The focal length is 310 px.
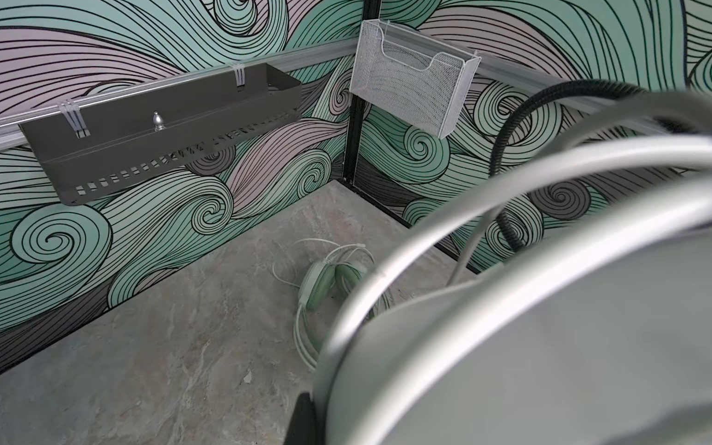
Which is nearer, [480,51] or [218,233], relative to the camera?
[480,51]

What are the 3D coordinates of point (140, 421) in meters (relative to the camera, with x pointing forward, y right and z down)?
(0.486, -0.370, 0.320)

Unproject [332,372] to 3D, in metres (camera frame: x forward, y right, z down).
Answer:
(0.080, -0.006, 0.036)

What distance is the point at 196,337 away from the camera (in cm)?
60.1

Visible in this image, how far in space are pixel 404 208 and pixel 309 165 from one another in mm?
321

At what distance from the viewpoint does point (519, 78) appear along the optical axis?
65.2cm

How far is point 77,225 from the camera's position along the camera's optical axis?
20.21 inches

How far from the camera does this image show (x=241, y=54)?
60.0cm

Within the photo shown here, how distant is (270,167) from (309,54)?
0.898 feet

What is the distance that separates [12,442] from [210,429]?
1.037 ft

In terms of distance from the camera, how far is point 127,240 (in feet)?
1.960

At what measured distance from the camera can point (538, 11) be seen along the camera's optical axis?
0.608 metres

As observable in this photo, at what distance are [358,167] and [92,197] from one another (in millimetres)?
787

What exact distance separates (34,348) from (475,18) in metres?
1.085

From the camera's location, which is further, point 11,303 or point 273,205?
point 273,205

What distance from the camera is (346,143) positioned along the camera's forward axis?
3.339 feet

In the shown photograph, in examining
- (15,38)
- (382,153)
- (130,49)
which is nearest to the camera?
(15,38)

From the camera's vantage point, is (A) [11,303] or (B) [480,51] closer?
(A) [11,303]

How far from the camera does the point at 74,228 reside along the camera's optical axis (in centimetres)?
51.2

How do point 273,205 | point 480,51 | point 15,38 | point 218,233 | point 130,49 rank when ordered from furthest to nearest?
point 273,205 → point 218,233 → point 480,51 → point 130,49 → point 15,38

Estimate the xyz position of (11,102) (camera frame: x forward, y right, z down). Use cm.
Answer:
(37.5, -47.2, -15.6)

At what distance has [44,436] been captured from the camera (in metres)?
0.445

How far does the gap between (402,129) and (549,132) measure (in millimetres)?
342
